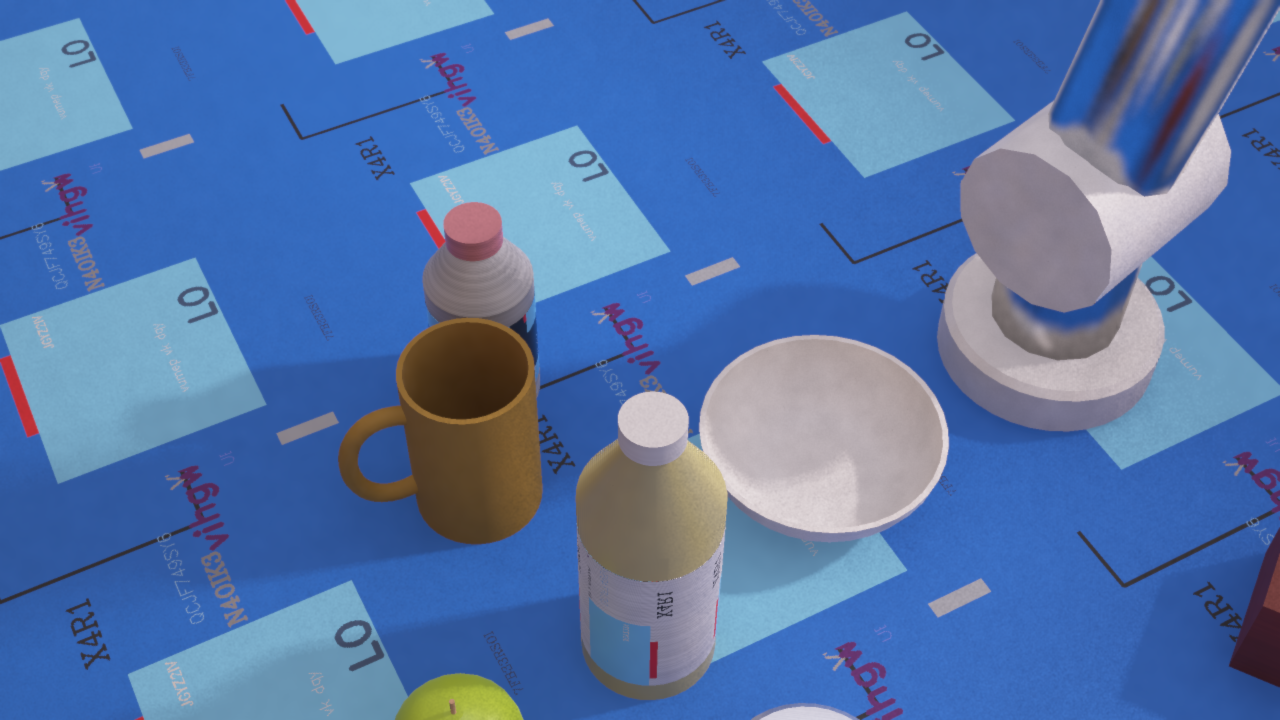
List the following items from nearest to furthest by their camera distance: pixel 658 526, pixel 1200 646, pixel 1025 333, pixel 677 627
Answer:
pixel 658 526 < pixel 677 627 < pixel 1200 646 < pixel 1025 333

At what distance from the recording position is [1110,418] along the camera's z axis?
91.6 cm

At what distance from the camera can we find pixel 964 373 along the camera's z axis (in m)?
0.922

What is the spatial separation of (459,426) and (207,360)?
9.08 inches

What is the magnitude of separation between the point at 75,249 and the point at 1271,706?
0.730 meters

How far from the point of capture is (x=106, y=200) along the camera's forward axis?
3.385 feet

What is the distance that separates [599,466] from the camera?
2.364 ft

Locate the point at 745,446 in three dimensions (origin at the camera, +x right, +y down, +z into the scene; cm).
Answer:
(5.8, 4.8, 90.1)

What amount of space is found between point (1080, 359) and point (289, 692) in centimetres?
46.1

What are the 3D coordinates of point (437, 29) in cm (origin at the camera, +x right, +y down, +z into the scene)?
(-14.2, -23.2, 114.3)

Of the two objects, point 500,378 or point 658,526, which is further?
point 500,378

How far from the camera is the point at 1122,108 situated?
763mm

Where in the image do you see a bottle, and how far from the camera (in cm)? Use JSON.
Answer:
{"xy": [650, 553], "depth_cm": 71.1}

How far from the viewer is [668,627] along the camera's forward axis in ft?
2.486

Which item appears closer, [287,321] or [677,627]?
[677,627]

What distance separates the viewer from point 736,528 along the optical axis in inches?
34.47

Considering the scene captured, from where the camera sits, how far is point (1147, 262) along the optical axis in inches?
39.52

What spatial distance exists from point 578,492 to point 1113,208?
29.7cm
